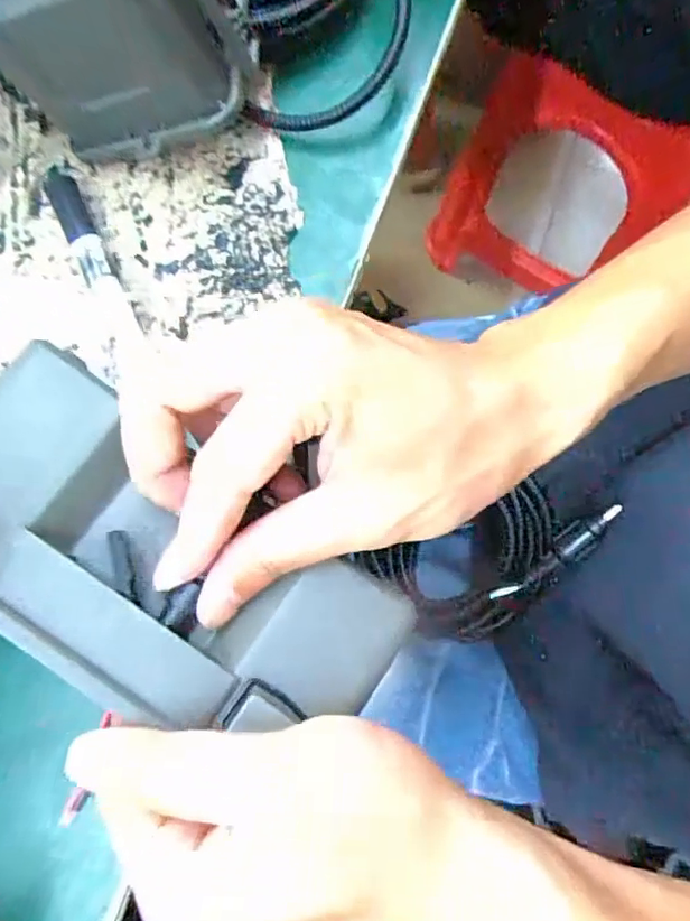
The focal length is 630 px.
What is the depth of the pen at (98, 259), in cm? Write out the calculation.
Opposite edges: (52, 168), (132, 347)
Actual size across the view ≈ 9.7 cm
Size in pixels = sqrt((132 - 52)^2 + (347 - 168)^2) = 196 px
Depth = focal length * actual size / size in pixels = 630 * 9.7 / 196 = 31.2 cm
